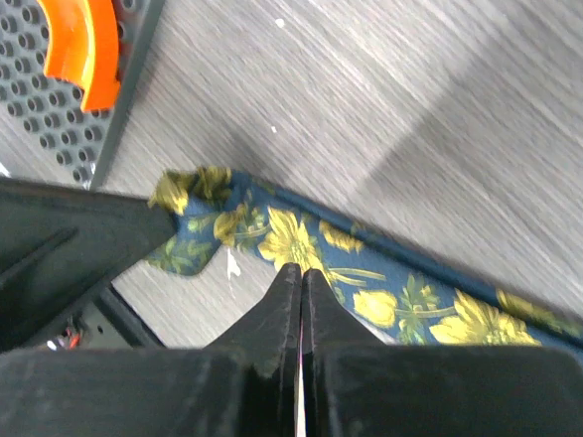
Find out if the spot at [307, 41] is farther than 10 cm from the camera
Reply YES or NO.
YES
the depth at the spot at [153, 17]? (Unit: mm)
209
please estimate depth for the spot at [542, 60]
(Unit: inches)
5.5
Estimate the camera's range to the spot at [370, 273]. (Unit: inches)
7.4
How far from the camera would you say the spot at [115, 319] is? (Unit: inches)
12.1
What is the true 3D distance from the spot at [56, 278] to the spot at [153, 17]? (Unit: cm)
13.1
